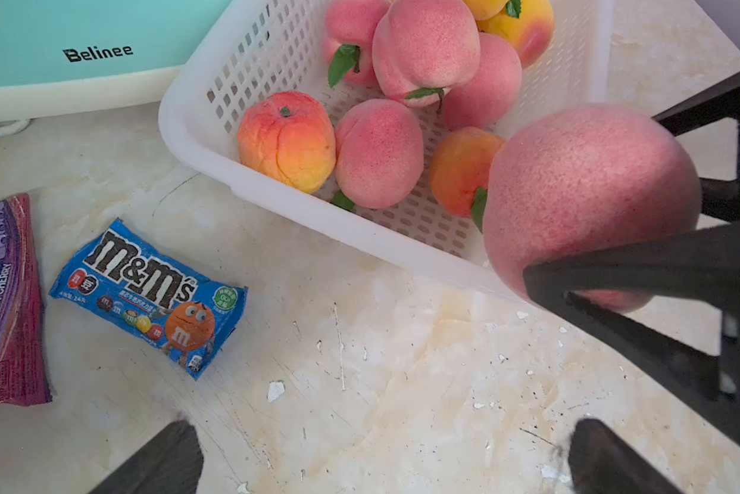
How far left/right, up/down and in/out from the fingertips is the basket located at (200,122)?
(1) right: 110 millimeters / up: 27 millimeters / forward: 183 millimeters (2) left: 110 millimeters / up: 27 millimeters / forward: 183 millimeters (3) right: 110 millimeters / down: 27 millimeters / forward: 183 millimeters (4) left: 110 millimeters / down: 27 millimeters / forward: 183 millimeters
2
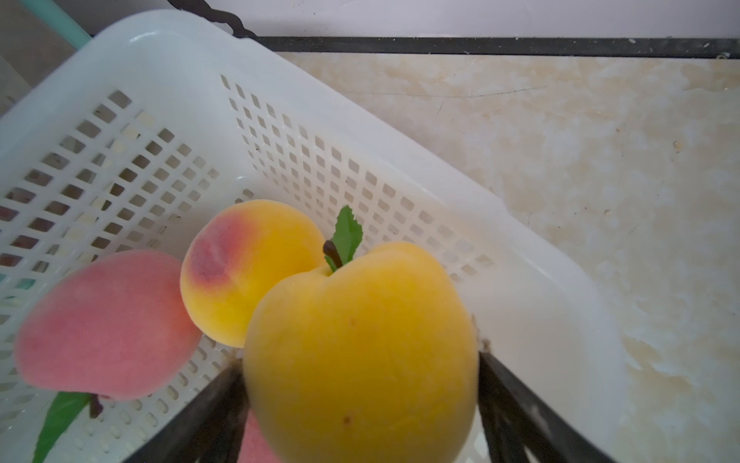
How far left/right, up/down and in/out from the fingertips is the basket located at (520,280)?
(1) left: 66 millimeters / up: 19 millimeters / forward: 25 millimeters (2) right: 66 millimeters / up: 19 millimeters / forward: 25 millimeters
2
